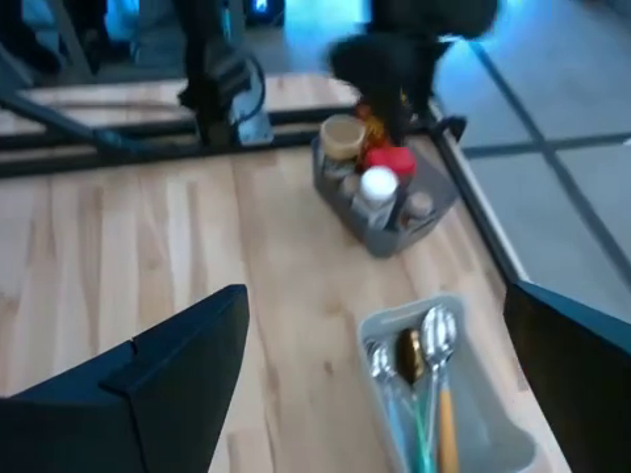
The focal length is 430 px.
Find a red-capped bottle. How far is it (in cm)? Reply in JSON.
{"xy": [387, 160], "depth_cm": 59.7}
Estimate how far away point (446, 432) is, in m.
0.47
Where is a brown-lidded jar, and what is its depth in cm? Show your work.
Location: (343, 134)
Opposite edges: (342, 116), (342, 179)
Size in the image = 179 - 116 = 63 px
Actual size ≈ 8.7 cm
Distance = focal length × actual size / size in the image = 430 × 8.7 / 63 = 59.4 cm
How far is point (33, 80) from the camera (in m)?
1.77
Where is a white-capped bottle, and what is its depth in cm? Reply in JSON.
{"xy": [377, 188], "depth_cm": 54.4}
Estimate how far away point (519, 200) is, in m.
1.86
